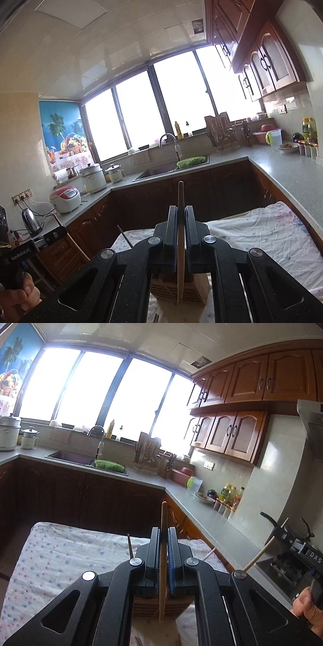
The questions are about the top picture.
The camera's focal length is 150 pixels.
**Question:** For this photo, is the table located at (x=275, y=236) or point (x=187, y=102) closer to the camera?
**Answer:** the table located at (x=275, y=236)

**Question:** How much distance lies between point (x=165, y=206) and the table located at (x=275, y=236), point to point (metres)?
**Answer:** around 1.19 m

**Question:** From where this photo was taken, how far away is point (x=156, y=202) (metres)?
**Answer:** around 1.48 m

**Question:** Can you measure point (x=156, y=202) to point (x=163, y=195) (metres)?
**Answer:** around 0.12 m

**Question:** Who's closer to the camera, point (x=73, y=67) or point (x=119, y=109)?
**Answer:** point (x=73, y=67)

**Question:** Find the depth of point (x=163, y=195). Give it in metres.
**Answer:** around 1.44 m

